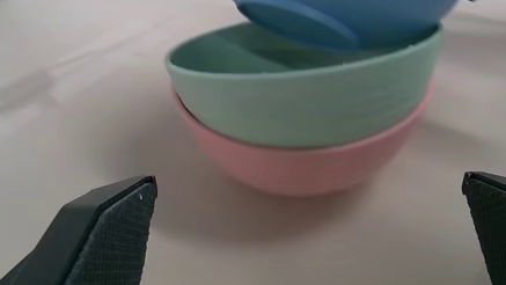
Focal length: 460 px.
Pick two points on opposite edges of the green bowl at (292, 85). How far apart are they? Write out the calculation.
Physical size ~ 11.2 cm
Opposite edges: (173, 83), (427, 89)
Size in pixels = sqrt((427 - 173)**2 + (89 - 83)**2) = 254 px
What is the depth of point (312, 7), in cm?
20.7
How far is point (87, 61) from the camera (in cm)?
39.6
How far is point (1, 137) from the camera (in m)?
0.323
